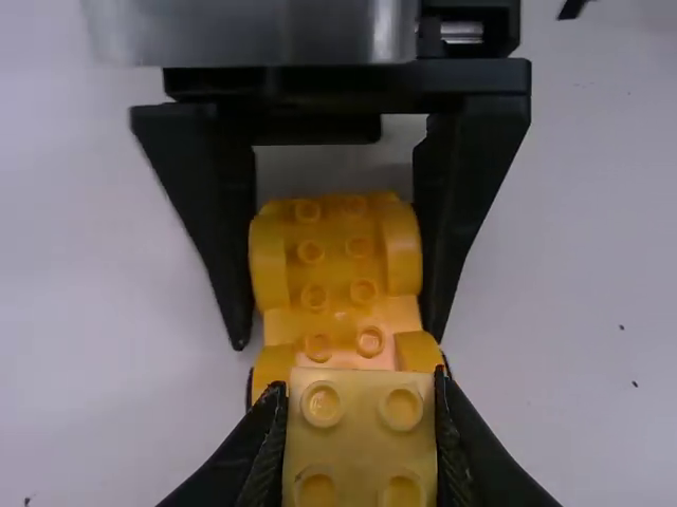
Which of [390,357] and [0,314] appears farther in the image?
[0,314]

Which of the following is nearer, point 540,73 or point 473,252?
point 473,252

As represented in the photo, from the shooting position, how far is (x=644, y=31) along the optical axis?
22.5cm

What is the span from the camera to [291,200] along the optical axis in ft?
0.461

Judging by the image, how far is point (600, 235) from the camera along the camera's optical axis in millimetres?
173

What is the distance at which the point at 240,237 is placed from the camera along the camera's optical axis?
0.429ft

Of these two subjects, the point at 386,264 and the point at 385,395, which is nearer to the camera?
the point at 385,395

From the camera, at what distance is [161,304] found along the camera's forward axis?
0.156 meters

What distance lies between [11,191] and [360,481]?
186mm

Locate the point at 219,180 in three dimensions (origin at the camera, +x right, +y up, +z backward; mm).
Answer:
(-35, 21, -113)

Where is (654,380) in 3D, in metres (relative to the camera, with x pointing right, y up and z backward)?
(0.112, -0.045, -0.149)

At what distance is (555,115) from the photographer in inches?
7.82

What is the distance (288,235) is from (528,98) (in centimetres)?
8.0

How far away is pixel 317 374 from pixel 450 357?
0.073 metres

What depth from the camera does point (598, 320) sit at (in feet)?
0.517

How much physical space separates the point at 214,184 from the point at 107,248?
8.0 centimetres

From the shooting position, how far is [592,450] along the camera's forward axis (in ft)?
0.455

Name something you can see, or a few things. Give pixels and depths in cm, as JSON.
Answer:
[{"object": "pale yellow block", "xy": [360, 434], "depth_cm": 8.8}]
